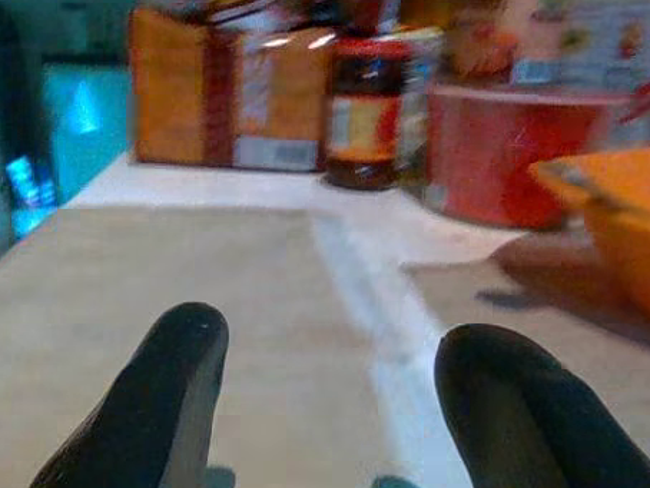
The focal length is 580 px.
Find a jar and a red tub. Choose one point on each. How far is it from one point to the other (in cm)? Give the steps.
Jar: pixel (370, 65), depth ≈ 41.1 cm
Red tub: pixel (488, 132), depth ≈ 34.8 cm
Gap across the image ≈ 9.1 cm
Depth gap = 41.1 − 34.8 = 6.3 cm
Total distance = √(gap across the image² + depth gap²) = √(9.1² + 6.3²) = 11.1 cm
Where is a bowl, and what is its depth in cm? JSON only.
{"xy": [647, 221], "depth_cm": 20.8}
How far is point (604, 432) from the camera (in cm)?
6.8
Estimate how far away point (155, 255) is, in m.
0.309
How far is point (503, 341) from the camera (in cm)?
8.9
